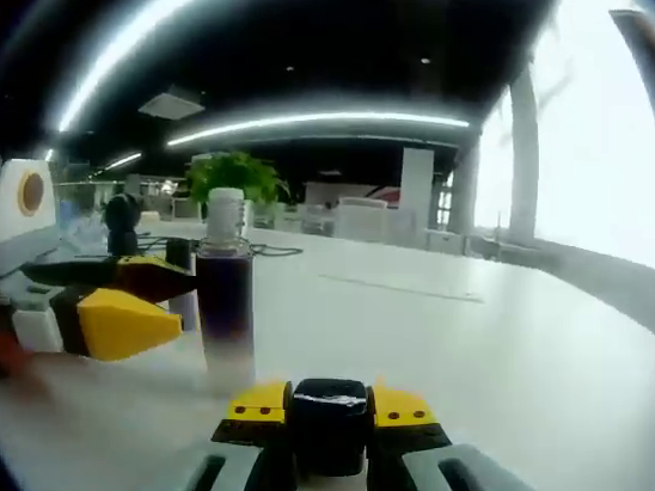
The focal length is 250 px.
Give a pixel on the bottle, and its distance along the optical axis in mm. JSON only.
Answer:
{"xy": [222, 287], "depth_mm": 127}

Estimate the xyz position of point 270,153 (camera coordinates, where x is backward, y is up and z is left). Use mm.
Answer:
(-4488, 1736, 1069)

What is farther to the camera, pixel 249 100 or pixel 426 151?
pixel 426 151

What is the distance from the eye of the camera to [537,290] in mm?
422

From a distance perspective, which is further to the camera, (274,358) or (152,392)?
(274,358)

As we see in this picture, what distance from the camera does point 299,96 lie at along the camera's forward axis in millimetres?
3101

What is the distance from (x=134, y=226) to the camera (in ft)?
1.49

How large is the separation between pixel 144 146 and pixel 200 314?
18.771ft

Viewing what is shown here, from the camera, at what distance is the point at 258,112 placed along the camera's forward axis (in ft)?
11.73

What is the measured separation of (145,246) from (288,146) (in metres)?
4.36

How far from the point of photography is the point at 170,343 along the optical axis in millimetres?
176

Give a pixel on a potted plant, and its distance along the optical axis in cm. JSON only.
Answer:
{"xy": [234, 178], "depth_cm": 75.9}

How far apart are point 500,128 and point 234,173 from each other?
2.77 meters

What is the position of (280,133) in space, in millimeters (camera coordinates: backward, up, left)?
(-4063, 1954, 825)

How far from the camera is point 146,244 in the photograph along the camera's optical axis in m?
0.58

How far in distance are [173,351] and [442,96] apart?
140.60 inches

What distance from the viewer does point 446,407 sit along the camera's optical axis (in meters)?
0.13

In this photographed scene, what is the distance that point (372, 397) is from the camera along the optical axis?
84mm

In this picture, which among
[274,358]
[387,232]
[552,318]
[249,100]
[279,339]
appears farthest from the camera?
[249,100]

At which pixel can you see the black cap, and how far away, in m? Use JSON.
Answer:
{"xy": [328, 416], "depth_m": 0.073}
